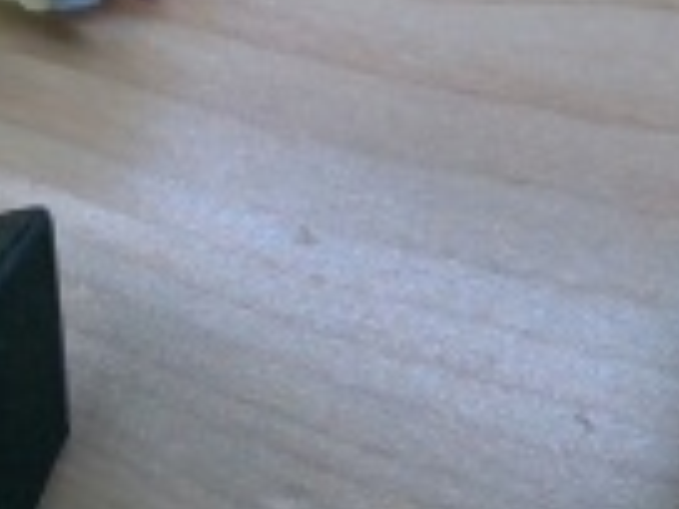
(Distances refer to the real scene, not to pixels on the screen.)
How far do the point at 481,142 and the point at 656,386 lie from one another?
3.2 centimetres

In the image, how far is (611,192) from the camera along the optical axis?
0.12 metres

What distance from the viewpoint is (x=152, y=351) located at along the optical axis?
0.354 ft

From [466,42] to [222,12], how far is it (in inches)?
1.13

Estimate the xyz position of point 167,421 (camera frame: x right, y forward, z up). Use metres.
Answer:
(-0.017, 0.105, -0.016)

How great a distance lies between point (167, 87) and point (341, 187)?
0.077 feet

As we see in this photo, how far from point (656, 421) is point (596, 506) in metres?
0.01

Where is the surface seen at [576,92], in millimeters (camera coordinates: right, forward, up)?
(27, 122, 18)

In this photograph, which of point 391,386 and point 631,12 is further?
point 631,12

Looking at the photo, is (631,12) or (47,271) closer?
(47,271)

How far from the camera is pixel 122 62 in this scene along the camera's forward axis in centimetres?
12.3

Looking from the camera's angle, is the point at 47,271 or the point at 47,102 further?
the point at 47,102

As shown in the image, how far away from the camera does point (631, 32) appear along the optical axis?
4.96 inches

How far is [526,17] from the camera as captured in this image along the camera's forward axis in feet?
0.41

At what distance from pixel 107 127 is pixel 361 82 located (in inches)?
1.13

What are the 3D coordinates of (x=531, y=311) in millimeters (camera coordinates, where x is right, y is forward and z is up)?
(19, 110, -6)

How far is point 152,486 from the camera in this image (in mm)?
102

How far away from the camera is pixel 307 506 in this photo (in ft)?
0.33

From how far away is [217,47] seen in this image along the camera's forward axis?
124mm

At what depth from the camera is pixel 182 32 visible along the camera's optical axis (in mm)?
125

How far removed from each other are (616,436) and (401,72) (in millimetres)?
47
